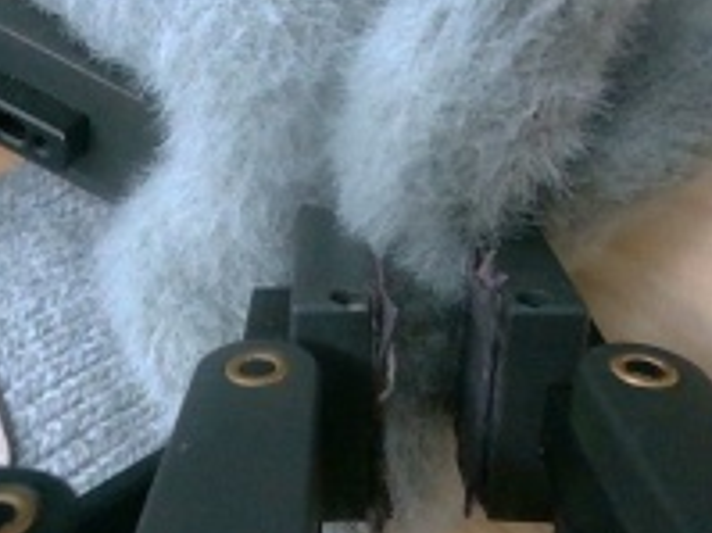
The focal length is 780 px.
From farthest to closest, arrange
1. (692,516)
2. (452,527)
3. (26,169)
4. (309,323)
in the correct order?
1. (26,169)
2. (452,527)
3. (309,323)
4. (692,516)

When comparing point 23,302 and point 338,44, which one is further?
point 23,302

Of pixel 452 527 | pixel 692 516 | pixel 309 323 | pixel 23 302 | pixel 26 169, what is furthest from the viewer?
pixel 26 169

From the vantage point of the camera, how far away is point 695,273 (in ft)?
0.472

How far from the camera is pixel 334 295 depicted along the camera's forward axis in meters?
0.078

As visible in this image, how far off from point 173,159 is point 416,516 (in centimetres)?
5.6

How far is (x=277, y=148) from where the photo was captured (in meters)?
0.090

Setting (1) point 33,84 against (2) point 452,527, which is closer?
(1) point 33,84

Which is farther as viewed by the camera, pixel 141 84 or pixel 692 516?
pixel 141 84

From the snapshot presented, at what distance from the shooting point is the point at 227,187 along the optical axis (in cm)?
9.2

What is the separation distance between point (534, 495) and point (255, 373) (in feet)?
0.110

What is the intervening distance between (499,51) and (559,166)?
19 mm

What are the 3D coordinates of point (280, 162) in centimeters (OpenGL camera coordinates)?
(-0.9, 1.2, -9.0)

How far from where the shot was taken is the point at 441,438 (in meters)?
0.098

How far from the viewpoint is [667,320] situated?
14.2cm

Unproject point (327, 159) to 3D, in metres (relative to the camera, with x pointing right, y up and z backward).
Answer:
(-0.003, 0.013, -0.091)

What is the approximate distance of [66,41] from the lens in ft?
0.294

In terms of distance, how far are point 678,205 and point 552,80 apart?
8.1cm

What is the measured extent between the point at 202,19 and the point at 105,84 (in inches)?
0.55

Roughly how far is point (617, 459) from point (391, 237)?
3.5cm

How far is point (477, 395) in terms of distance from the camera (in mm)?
86

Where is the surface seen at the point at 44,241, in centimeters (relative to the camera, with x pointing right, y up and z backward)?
(-8.3, 0.7, -20.5)

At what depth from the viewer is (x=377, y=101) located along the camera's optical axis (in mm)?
83
